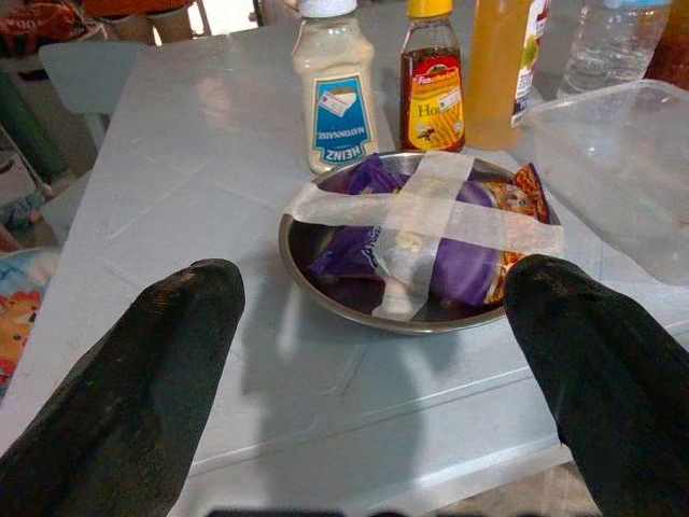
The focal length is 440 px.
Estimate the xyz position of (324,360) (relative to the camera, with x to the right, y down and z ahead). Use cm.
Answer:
(-1.3, 5.4, 23.4)

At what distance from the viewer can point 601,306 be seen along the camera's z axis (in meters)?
0.07

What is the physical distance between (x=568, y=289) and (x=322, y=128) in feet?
0.89

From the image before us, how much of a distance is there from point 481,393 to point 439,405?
0.02 m

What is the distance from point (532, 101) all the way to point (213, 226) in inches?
13.10

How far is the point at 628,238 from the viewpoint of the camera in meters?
0.28

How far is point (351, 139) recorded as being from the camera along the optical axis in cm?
33.5

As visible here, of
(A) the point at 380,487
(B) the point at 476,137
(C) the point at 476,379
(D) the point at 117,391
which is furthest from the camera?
(B) the point at 476,137

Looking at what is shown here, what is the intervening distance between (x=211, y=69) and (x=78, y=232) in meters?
0.36

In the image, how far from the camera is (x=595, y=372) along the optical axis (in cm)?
6.9

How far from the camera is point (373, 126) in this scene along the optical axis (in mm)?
341

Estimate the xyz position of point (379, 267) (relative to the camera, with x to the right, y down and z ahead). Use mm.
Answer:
(17, 4, 242)

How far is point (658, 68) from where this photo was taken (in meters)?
0.39

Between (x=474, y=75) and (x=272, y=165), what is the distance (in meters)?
0.18

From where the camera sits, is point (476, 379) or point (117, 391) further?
point (476, 379)

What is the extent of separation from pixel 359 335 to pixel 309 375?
0.115ft

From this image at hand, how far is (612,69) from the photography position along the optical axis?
1.209 ft

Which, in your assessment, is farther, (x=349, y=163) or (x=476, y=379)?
(x=349, y=163)

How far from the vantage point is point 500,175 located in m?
0.29

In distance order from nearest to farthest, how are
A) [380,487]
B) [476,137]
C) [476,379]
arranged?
[380,487] → [476,379] → [476,137]

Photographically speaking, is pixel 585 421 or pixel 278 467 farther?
pixel 278 467

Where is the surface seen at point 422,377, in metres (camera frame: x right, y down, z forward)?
(0.037, 0.060, 0.222)

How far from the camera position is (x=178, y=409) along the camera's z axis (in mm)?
68
